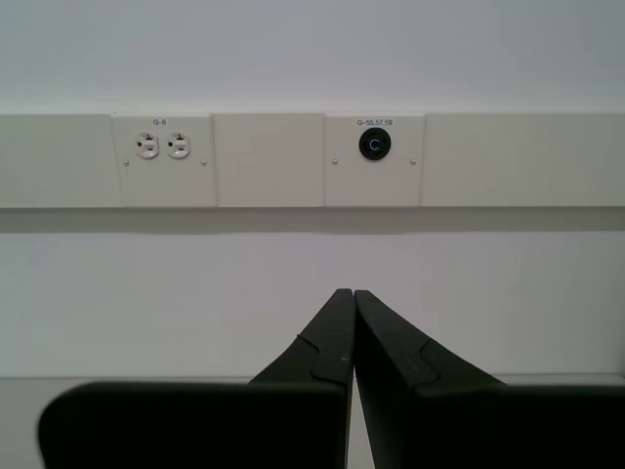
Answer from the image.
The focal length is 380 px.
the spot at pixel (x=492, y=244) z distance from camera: 20.9 inches
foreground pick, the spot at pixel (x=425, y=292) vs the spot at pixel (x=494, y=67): the spot at pixel (x=494, y=67)
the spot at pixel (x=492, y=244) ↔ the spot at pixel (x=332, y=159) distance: 10.2 inches
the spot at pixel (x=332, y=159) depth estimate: 18.0 inches
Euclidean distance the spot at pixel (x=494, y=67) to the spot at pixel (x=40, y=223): 24.4 inches
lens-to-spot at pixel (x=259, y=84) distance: 17.7 inches
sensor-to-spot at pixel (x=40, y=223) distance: 20.2 inches
